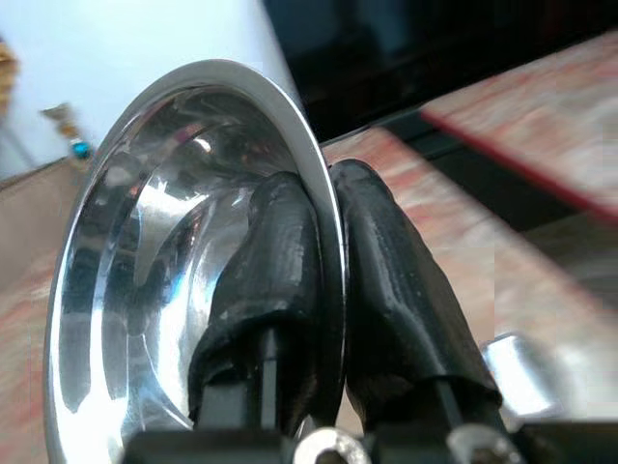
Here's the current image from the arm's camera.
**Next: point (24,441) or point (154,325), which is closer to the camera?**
Point (154,325) sits closer.

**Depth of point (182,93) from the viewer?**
About 12.6 centimeters.

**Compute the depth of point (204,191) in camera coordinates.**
I'd say 15.9 centimeters.

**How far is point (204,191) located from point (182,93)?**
About 4.4 centimeters, straight-line.

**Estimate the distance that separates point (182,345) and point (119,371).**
Around 3.0 centimeters, point to point.

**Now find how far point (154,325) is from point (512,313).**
Close to 25.0 centimeters.

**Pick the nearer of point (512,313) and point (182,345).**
Point (182,345), by the look of it.

